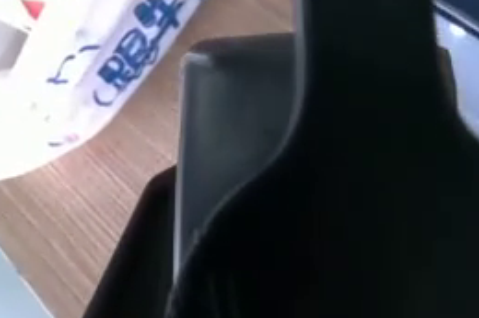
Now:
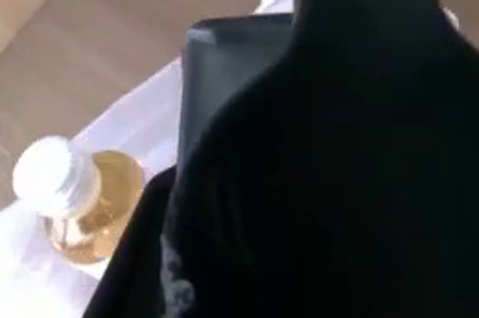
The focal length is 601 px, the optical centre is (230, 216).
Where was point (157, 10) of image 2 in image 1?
out of view
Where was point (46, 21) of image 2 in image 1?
out of view
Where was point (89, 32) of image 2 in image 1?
out of view
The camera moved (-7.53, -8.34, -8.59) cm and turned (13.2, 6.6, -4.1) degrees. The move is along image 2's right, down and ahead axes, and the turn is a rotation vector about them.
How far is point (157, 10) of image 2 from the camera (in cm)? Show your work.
Same point in image 1: out of view, so can't triangulate
Estimated depth ~ 64.4 cm
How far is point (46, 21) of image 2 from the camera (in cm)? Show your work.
Same point in image 1: out of view, so can't triangulate
Estimated depth ~ 69.7 cm
